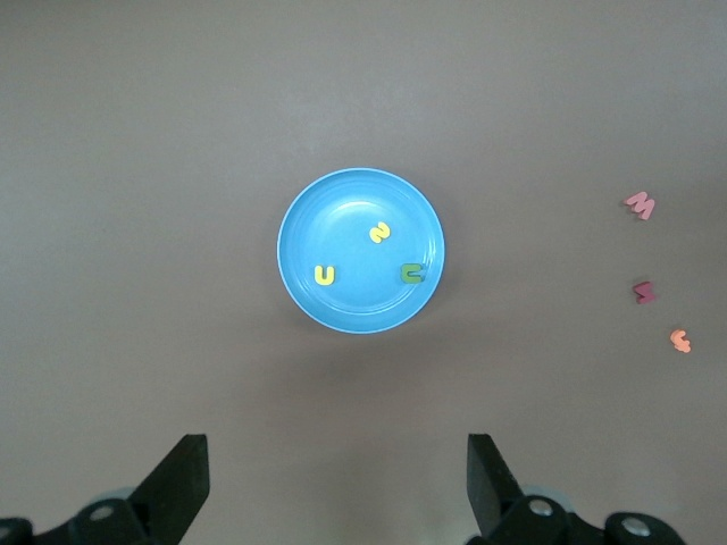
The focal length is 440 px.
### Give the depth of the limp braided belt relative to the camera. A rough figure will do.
Not in view

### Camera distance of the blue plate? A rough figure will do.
54 centimetres

